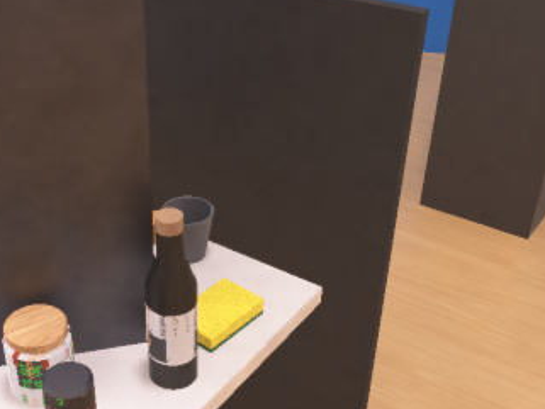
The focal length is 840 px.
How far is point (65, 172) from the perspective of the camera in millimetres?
888

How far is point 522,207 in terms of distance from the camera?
2402mm

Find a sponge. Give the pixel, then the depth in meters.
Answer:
[224,313], 1.075 meters

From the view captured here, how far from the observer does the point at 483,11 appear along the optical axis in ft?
7.254

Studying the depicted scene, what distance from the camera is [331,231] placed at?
1.372 m

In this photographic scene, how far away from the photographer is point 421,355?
2.023 meters

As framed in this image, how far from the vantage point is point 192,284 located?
928 mm

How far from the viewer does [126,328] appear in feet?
3.388

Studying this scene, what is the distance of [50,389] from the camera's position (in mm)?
796

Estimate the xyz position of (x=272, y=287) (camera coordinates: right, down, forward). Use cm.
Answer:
(-0.2, 11.5, 116.6)
